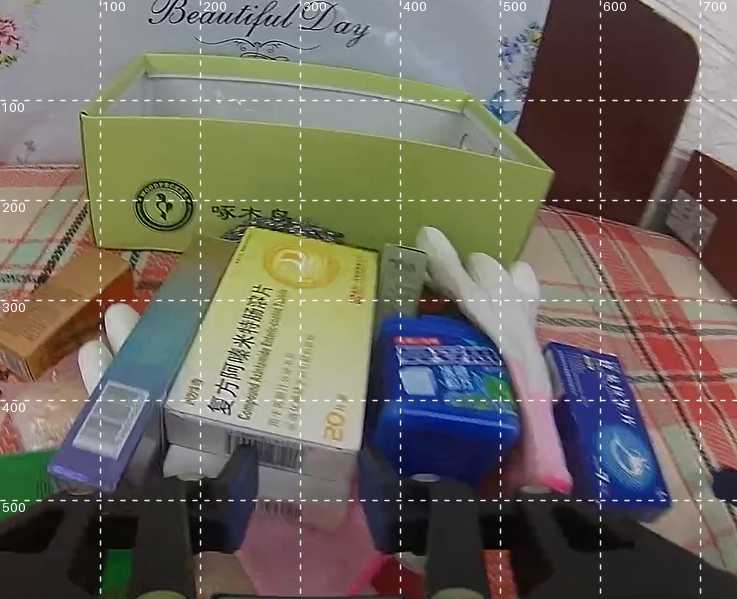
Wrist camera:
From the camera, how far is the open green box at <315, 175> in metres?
Around 0.256 meters.
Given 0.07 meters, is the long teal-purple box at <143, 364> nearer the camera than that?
No.
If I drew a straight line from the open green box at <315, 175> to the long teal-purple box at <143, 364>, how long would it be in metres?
Around 0.145 meters.
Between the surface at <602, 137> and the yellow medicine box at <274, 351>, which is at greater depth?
The surface at <602, 137>.
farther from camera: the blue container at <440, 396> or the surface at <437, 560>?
The blue container at <440, 396>.
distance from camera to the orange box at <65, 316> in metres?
Around 0.194 meters.
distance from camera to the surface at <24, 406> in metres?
Around 0.164 meters.
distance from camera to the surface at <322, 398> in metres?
Around 0.150 meters.
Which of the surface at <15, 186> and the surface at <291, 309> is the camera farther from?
The surface at <15, 186>.
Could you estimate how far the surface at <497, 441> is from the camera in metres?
Around 0.170 meters.
